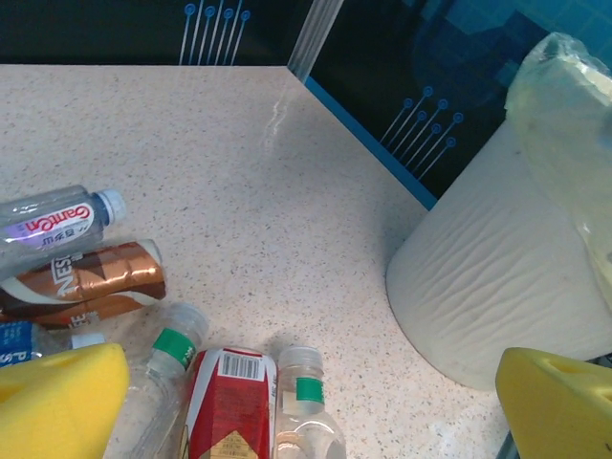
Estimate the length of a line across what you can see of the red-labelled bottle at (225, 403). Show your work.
Real size ~ 6.1 cm
Edges: (189, 402), (275, 406)
Size in pixels = sqrt((275 - 189)**2 + (406 - 402)**2) = 86 px
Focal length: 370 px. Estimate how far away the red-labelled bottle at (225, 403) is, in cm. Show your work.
Depth = focal length * real size / size in pixels = 370 * 6.1 / 86 = 26.2 cm
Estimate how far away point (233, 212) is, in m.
0.459
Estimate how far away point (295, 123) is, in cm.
65.4
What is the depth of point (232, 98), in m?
0.622
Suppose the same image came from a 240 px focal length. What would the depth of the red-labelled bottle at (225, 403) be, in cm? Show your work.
Depth = focal length * real size / size in pixels = 240 * 6.1 / 86 = 17.0 cm
